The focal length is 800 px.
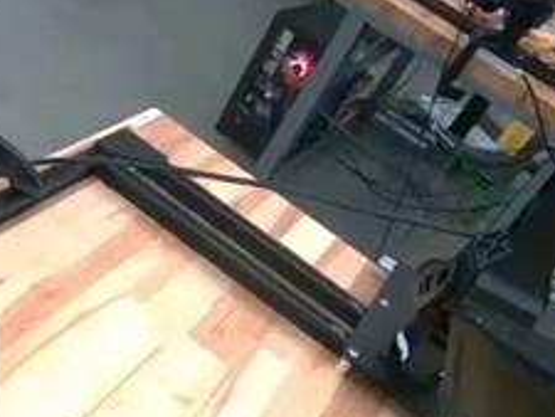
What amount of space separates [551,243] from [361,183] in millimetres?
2006

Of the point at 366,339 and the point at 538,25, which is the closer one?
the point at 366,339

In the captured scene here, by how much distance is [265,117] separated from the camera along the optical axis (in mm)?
2726

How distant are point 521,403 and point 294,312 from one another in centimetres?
69.6

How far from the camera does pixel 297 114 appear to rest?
2.200m

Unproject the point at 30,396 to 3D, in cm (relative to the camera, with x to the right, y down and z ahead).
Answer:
(-18.0, 13.7, 56.1)

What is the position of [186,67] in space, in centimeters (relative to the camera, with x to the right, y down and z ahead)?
(-37.6, -56.7, 320.7)

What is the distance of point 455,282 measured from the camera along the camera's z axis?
727 mm

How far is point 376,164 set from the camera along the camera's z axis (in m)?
2.837

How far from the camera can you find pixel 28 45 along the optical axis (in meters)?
2.762

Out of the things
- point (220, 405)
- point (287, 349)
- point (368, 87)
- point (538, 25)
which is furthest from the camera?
point (368, 87)

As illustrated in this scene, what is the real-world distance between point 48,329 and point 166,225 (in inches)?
8.41

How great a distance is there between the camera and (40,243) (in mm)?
694

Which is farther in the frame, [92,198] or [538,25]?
[538,25]

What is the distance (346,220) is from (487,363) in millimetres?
2371

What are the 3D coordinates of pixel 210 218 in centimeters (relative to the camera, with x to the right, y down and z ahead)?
(-7.2, 1.0, 83.7)

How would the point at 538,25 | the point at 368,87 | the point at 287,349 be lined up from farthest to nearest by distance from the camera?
the point at 368,87 > the point at 538,25 > the point at 287,349

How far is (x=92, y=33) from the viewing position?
10.041 feet

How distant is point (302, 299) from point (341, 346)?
2.37 inches

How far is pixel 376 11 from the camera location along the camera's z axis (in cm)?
194.8

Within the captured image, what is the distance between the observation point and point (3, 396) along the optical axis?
54.9 cm

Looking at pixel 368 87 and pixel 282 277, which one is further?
pixel 368 87

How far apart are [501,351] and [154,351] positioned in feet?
1.920
